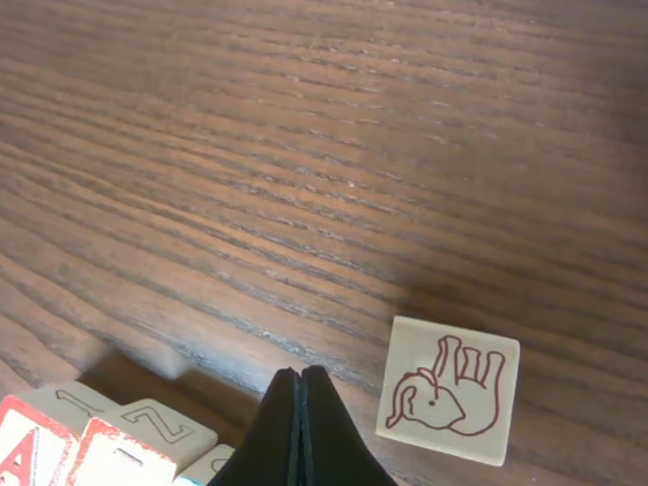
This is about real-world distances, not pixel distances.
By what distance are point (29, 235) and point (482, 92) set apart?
0.178m

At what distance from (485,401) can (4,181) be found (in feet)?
0.639

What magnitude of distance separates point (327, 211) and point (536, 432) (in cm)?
9.1

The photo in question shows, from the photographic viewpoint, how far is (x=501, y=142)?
0.474 feet

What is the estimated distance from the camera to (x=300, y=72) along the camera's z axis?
0.160 metres

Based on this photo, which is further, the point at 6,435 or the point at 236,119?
the point at 236,119

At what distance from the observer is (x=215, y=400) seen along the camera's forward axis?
5.71 inches

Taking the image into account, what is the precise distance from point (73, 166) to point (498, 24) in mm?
166

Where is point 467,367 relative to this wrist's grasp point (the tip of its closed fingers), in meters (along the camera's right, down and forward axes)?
(0.041, -0.005, 0.012)

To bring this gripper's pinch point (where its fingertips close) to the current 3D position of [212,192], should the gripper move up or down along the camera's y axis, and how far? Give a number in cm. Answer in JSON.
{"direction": "up", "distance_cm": 5.3}

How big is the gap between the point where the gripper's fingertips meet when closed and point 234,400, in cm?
5.7

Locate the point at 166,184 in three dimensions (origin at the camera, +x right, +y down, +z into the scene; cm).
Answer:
(-5.9, -2.2, 16.1)

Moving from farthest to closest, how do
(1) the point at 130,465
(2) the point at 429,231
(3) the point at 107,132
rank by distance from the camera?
(3) the point at 107,132 → (2) the point at 429,231 → (1) the point at 130,465

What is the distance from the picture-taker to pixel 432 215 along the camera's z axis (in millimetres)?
144

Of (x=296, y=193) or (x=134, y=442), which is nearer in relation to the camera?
(x=134, y=442)

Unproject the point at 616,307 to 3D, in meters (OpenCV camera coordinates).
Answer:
(0.084, 0.019, 0.132)

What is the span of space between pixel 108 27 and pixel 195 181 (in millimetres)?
83

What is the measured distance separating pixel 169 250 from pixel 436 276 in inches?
3.68

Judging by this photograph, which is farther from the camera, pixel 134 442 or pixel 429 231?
pixel 429 231

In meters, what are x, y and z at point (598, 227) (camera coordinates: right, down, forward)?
(0.082, -0.005, 0.136)

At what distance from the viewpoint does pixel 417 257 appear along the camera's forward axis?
14.3 cm

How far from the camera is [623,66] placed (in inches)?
5.61

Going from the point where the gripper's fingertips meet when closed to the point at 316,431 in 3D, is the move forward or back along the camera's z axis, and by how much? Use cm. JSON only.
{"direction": "back", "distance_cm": 2.8}

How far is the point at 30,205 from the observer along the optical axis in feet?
0.555

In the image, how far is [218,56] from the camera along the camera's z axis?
167 millimetres

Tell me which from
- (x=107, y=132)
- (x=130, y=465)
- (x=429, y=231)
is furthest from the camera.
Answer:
(x=107, y=132)

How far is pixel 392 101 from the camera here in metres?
0.152
